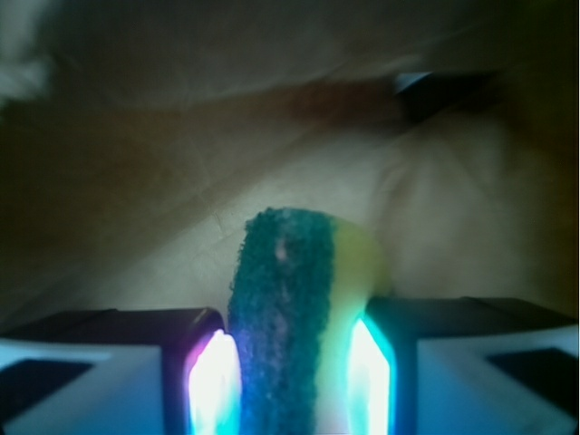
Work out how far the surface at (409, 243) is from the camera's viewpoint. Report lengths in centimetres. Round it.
12 cm
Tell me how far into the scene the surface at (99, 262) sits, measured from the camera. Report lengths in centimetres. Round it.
12 cm
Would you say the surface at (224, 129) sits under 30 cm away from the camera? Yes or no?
Yes
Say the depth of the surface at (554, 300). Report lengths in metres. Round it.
0.11 m
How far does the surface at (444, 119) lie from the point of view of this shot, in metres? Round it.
0.13 m
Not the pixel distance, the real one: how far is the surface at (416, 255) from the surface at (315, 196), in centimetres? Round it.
5 cm
